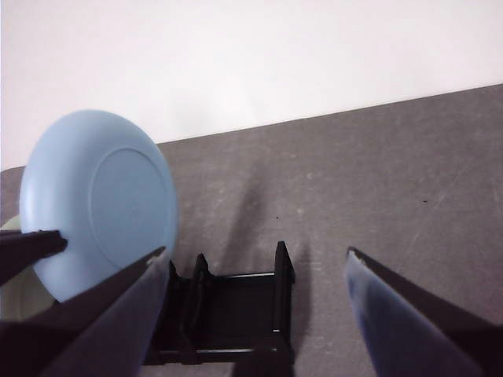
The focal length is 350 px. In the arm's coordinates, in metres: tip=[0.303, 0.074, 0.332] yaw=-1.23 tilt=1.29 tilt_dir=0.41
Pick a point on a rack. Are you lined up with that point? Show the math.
Rack: at (236, 301)
Going straight down, the gripper lands: below the picture
Offset right in the picture ≈ -0.095 m
Offset up in the picture ≈ 0.196 m
Picture right, in the arm's axes = (cos(yaw), sin(yaw)) = (cos(-1.23), sin(-1.23)) = (0.334, -0.942)
Picture up, in the arm's axes = (-sin(yaw), cos(yaw)) = (0.942, 0.334)
Move = offset right * picture right + offset up * picture up = -0.095 * (0.334, -0.942) + 0.196 * (0.942, 0.334) = (0.153, 0.155) m
Goal = tip + move = (0.303, 0.074) + (0.153, 0.155) = (0.456, 0.229) m
Length of the move = sqrt(0.153^2 + 0.155^2) = 0.218 m
Lined up (within 0.02 m)? 0.218 >= 0.02, so no
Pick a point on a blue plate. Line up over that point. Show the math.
Blue plate: at (99, 197)
Going straight down, the gripper lands: below the picture
Offset right in the picture ≈ -0.149 m
Offset up in the picture ≈ 0.141 m
Picture right, in the arm's axes = (cos(yaw), sin(yaw)) = (cos(-1.23), sin(-1.23)) = (0.334, -0.942)
Picture up, in the arm's axes = (-sin(yaw), cos(yaw)) = (0.942, 0.334)
Move = offset right * picture right + offset up * picture up = -0.149 * (0.334, -0.942) + 0.141 * (0.942, 0.334) = (0.083, 0.187) m
Goal = tip + move = (0.303, 0.074) + (0.083, 0.187) = (0.386, 0.261) m
Length of the move = sqrt(0.083^2 + 0.187^2) = 0.205 m
Lined up already (within 0.02 m)? 0.205 >= 0.02, so no
